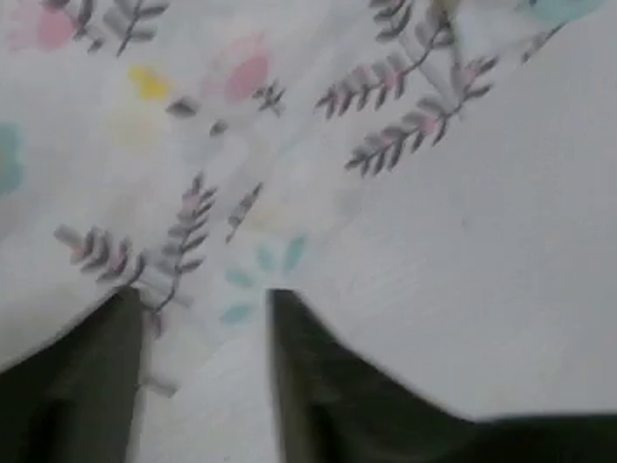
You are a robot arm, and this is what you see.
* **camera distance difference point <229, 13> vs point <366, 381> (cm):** 11.4
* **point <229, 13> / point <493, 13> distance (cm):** 9.8
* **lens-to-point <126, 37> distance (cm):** 19.5
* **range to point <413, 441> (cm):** 7.1
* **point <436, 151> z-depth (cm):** 25.1
